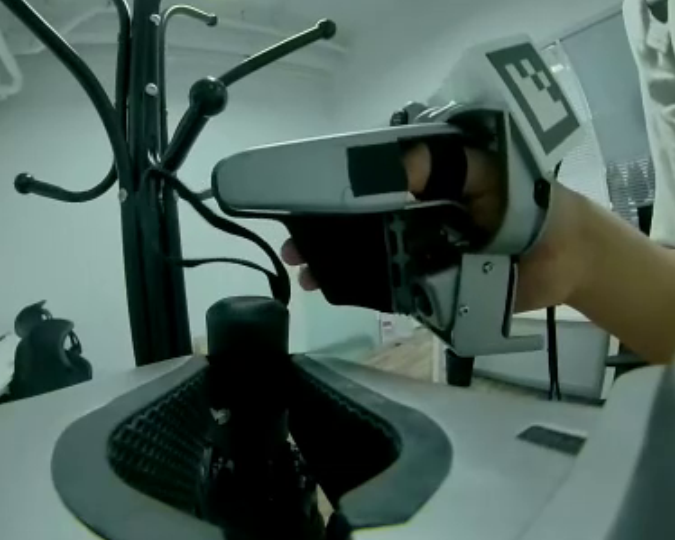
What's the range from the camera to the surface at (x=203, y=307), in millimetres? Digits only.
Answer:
2216
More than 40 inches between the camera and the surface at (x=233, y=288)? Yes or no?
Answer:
yes
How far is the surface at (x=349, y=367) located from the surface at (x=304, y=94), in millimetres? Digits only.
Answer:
3467
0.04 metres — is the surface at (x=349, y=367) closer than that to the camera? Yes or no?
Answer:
no
